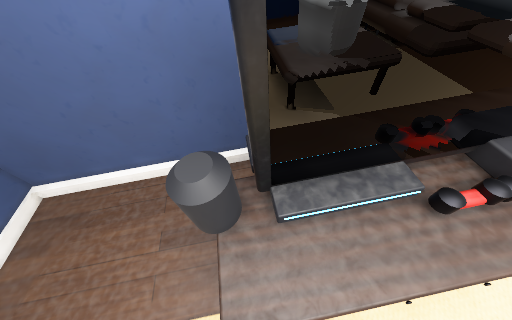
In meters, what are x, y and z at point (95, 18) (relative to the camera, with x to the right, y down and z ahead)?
(-0.691, -0.609, 0.812)

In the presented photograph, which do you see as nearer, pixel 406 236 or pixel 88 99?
pixel 406 236

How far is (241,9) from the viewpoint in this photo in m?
0.27

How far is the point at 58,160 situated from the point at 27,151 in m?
0.15

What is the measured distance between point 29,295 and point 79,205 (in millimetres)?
564

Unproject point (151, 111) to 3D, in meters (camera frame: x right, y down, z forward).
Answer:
(-0.659, -0.306, 1.189)

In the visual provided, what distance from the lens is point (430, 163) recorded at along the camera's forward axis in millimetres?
739

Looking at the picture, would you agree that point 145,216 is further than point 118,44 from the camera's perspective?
Yes

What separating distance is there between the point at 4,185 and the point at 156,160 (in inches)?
39.39

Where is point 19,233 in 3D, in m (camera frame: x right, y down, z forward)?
(-1.666, 0.518, 1.328)

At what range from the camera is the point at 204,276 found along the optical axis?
1.08 metres

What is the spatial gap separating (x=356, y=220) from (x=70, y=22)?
138.8cm

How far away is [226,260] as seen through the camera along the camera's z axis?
58.1 centimetres

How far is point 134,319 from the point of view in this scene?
38.87 inches

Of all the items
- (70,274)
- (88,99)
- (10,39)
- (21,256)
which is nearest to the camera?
(10,39)

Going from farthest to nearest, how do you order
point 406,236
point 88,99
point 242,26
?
point 88,99, point 406,236, point 242,26

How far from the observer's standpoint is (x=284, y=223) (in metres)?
0.64

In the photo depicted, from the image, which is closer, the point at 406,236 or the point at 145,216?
the point at 406,236

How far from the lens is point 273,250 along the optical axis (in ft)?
1.93

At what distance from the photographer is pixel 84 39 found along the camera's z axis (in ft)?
2.82

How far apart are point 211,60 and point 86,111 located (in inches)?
31.86

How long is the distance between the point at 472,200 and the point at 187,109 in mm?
1364

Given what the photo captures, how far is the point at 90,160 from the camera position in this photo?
1.41 metres
